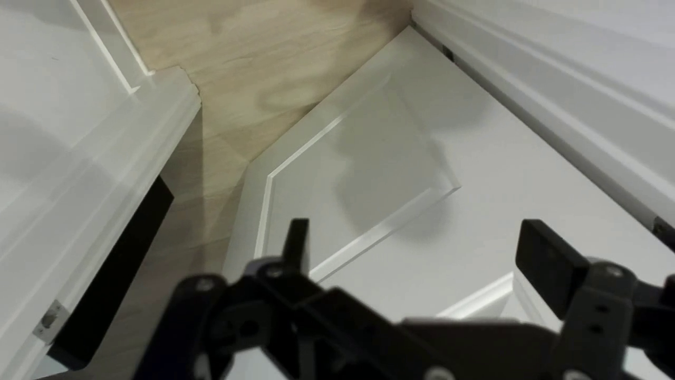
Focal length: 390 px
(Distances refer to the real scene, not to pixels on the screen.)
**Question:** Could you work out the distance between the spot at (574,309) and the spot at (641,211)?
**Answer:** 391 millimeters.

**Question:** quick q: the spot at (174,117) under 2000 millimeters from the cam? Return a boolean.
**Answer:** True

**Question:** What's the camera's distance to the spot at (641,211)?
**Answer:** 392 millimeters.

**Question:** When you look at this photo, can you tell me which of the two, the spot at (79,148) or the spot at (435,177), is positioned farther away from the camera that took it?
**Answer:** The spot at (79,148).

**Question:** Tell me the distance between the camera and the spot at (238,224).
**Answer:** 1172 millimeters.

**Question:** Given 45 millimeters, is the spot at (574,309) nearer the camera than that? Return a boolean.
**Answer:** False

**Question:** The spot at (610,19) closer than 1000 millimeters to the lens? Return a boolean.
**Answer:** True

